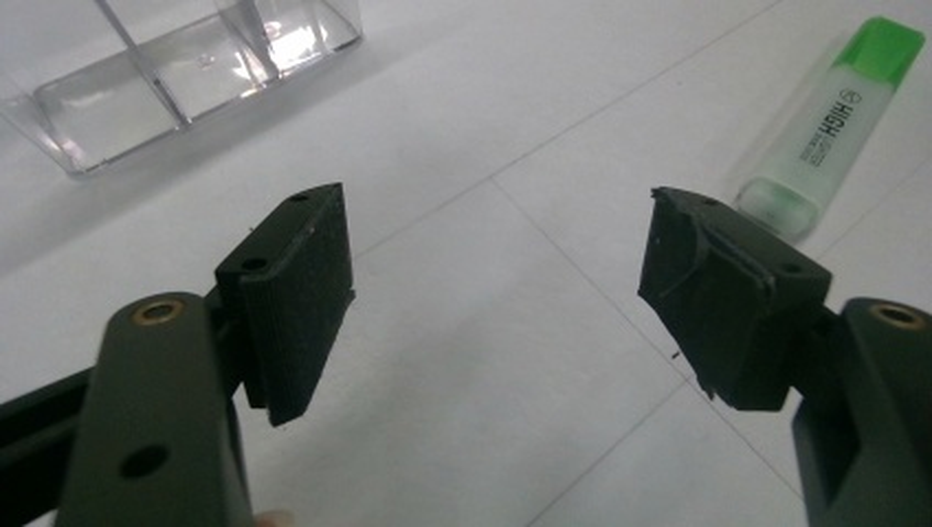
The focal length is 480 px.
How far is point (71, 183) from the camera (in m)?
0.171
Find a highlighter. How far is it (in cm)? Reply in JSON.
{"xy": [836, 121], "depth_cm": 17.1}
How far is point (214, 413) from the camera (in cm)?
5.7
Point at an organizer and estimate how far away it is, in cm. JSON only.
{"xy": [176, 75], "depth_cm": 19.4}
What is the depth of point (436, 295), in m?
0.154
